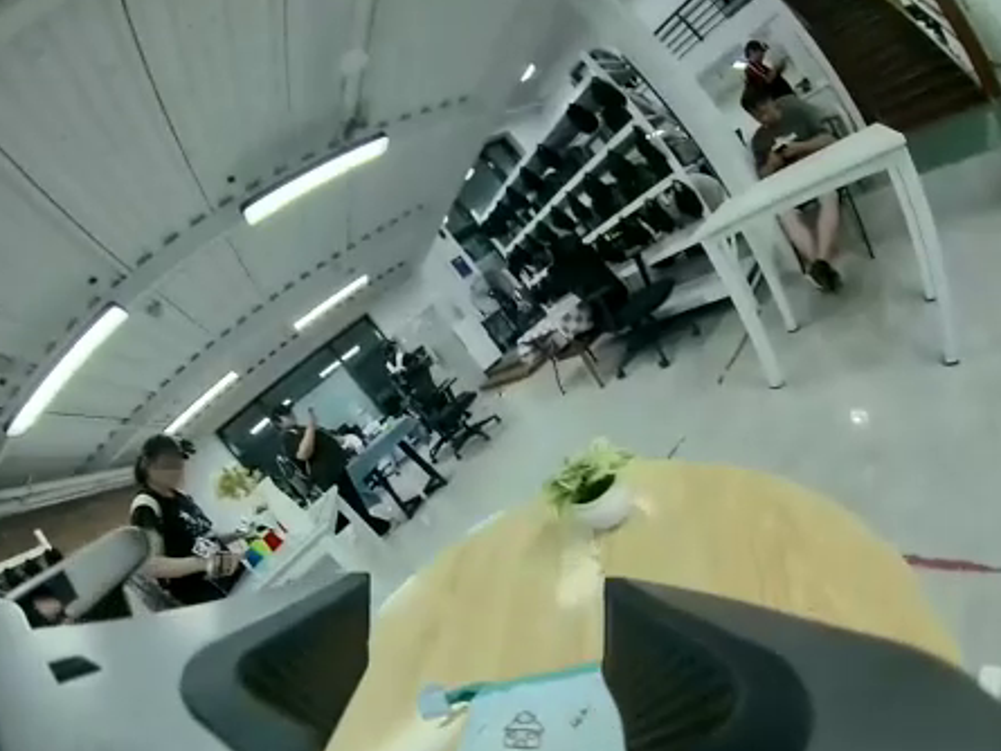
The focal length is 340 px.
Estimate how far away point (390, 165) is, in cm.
299.5
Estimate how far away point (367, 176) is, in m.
2.926
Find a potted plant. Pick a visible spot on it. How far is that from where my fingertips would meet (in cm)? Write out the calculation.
Where the fingertips would meet: at (456, 571), depth ≈ 10.7 cm
Potted plant: at (588, 489), depth ≈ 30.0 cm
Ahead = object depth − fingertip depth = 30.0 − 10.7 = 19.3 cm
Right of the fingertips ≈ 10.9 cm
Down from the fingertips ≈ 1.8 cm
Total distance = √(ahead² + right² + down²) = √(19.3² + 10.9² + 1.8²) = 22.2 cm
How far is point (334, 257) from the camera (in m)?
4.030
